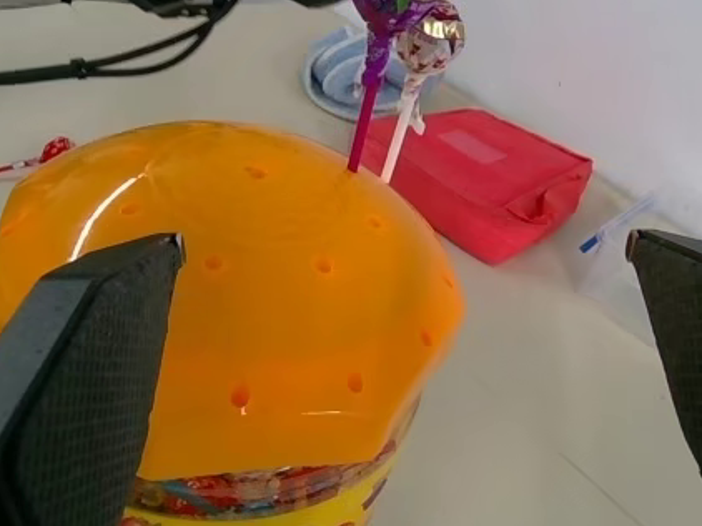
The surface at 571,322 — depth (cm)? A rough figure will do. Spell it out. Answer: fifty-one centimetres
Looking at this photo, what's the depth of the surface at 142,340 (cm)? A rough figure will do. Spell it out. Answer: nine centimetres
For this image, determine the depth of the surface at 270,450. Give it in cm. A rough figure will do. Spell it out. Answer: sixteen centimetres
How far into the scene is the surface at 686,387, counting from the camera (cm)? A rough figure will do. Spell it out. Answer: nine centimetres
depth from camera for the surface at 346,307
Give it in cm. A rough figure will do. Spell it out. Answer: seventeen centimetres
